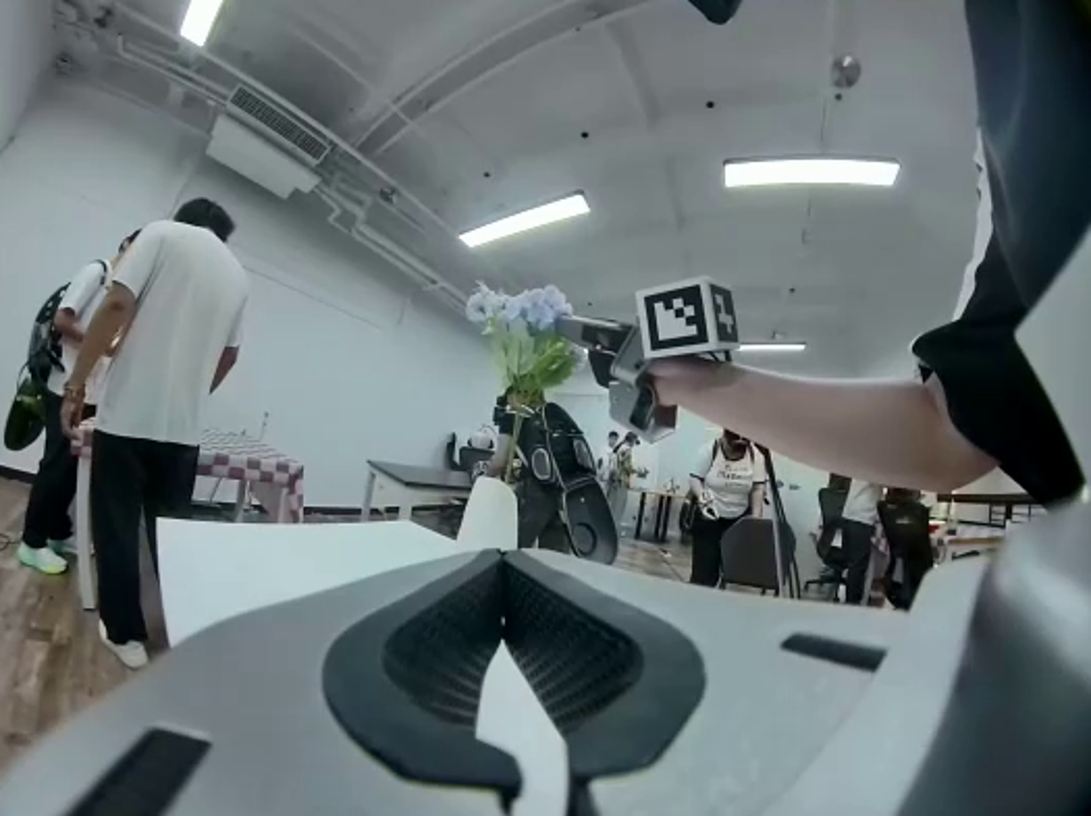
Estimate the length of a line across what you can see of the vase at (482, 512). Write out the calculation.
Actual span ≈ 5.9 cm
Edge pixels: (464, 512), (516, 512)
Span in pixels = 516 − 464 = 52 px
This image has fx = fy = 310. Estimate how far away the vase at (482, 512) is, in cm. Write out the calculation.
Distance = focal length × actual span ÷ span in pixels = 310 × 5.9 ÷ 52 = 35.2 cm
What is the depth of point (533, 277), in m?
4.525
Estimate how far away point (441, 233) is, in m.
3.535
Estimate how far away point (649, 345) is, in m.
0.257
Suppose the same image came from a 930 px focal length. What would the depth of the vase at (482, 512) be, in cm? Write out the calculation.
Distance = focal length × actual span ÷ span in pixels = 930 × 5.9 ÷ 52 = 105.5 cm
